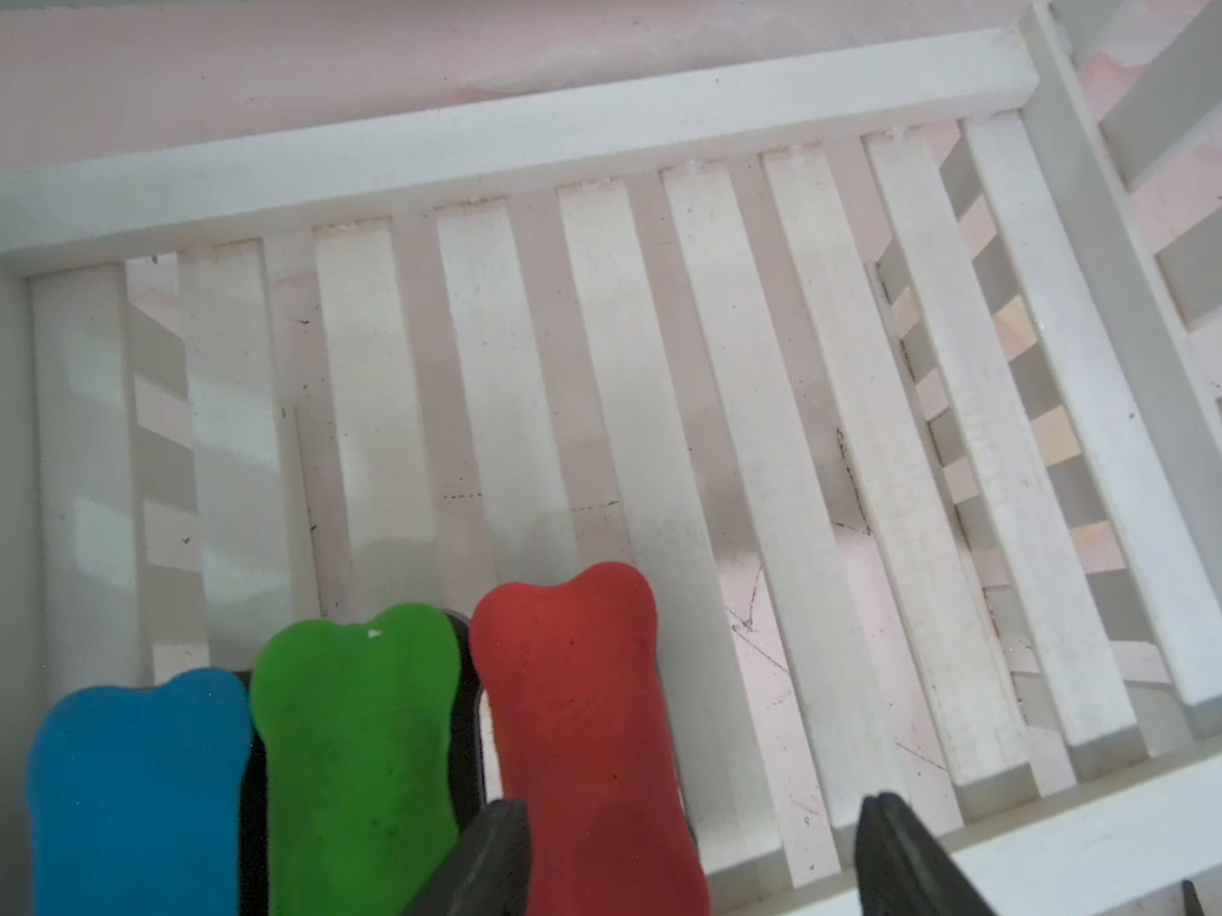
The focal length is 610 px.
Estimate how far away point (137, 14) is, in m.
0.313
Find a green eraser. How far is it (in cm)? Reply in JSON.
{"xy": [353, 804], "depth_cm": 11.1}
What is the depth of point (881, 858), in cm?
8.6
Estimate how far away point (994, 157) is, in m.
0.181
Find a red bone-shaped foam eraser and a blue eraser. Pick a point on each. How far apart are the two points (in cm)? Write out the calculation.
Red bone-shaped foam eraser: at (587, 774), depth ~ 11.5 cm
Blue eraser: at (138, 850), depth ~ 10.7 cm
Difference across the image ~ 7.8 cm
Depth difference = 11.5 - 10.7 = 0.8 cm
Straight-line distance = sqrt(difference across the image**2 + depth difference**2) = sqrt(7.8**2 + 0.8**2) = 7.8 cm
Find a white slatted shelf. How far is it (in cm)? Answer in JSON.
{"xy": [495, 127], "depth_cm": 15.7}
